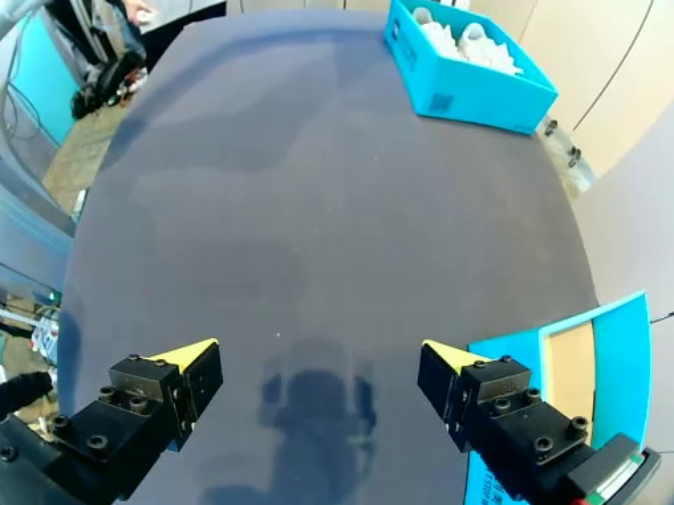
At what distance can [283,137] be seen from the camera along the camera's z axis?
431 millimetres

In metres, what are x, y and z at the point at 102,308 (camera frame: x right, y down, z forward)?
(-0.351, 0.089, 0.306)

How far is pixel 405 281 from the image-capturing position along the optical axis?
14.02 inches

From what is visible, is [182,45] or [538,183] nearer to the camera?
[538,183]

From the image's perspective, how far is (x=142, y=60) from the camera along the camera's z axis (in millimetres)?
1487

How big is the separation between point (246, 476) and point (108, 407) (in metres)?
0.32

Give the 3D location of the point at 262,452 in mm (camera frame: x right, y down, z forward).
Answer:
(-86, 244, 266)

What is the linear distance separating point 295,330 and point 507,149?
0.52 meters

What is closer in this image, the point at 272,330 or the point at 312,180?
the point at 272,330

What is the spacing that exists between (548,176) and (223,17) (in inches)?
42.15

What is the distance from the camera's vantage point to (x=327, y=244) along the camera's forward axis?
367mm

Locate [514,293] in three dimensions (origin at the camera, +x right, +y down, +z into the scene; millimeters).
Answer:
(268, 63, 358)

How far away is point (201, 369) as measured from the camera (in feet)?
0.29

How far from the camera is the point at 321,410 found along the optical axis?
0.29 metres

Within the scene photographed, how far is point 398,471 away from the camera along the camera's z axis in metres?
0.27

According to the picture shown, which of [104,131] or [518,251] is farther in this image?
[104,131]

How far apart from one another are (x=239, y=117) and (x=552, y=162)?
2.219 feet

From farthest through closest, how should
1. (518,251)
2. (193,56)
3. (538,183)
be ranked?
(193,56) → (538,183) → (518,251)

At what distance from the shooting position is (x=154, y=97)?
0.47 m

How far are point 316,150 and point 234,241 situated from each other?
0.635 feet

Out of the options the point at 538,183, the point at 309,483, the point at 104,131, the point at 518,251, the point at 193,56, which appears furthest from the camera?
the point at 104,131

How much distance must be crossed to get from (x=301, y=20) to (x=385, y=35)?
0.26 meters

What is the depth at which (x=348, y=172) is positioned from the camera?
41.1 centimetres
